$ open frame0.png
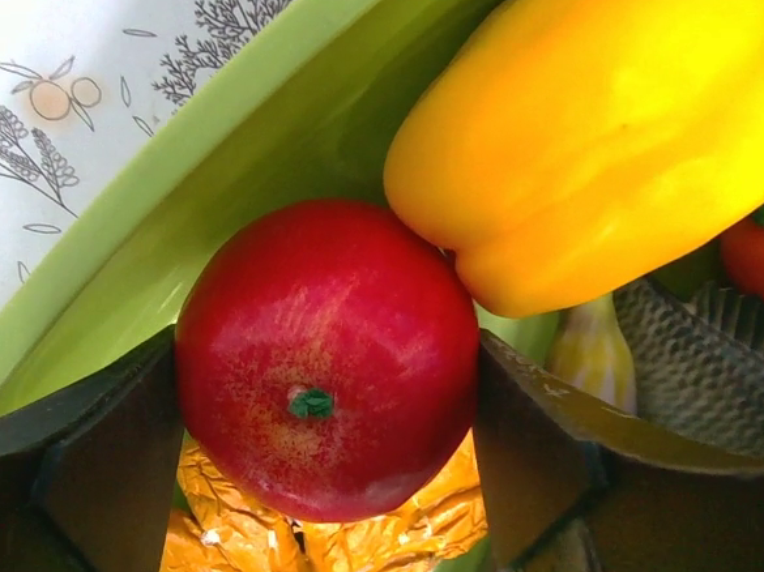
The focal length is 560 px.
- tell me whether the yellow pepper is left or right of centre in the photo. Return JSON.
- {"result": "right"}
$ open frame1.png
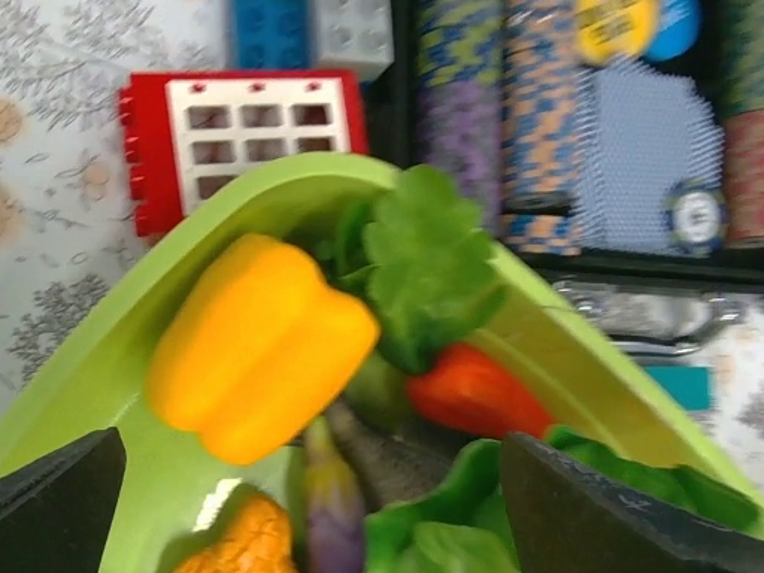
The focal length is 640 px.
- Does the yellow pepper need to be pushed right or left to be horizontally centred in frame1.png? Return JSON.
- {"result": "right"}
